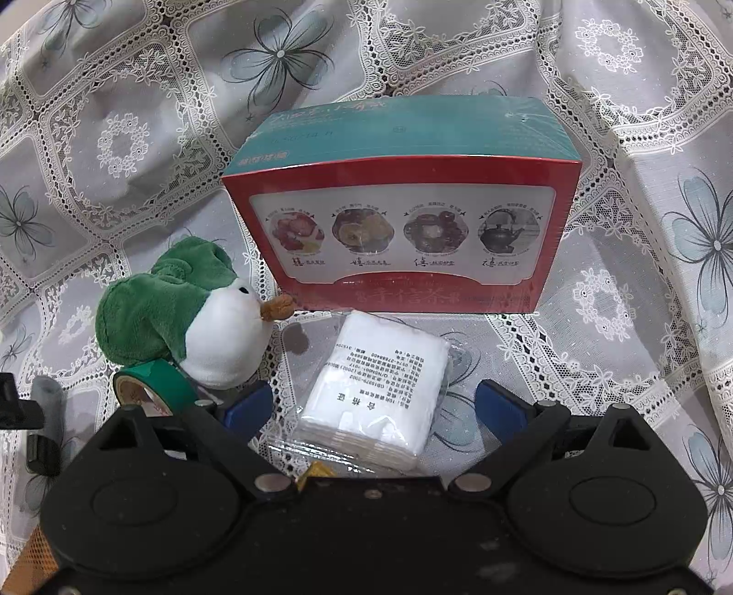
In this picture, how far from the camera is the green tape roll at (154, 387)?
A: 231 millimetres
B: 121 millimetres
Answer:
B
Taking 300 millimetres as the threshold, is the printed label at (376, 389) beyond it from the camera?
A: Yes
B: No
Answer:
B
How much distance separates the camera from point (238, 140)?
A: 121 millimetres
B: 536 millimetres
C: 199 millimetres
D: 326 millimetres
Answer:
C
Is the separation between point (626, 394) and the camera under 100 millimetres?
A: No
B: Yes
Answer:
A
